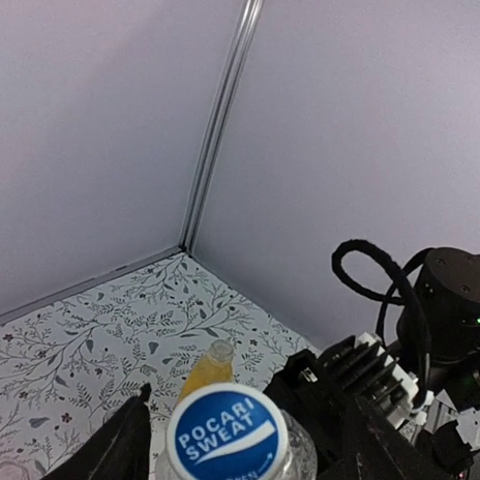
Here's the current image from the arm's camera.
Input: If the gripper stays perfectly still, does the yellow bottle have to move to the right to line up with it? Reply YES or NO.
Output: YES
Input: With respect to the yellow bottle, where is the cap seen at (227, 433) in depth from the camera: closer or farther?
Output: closer
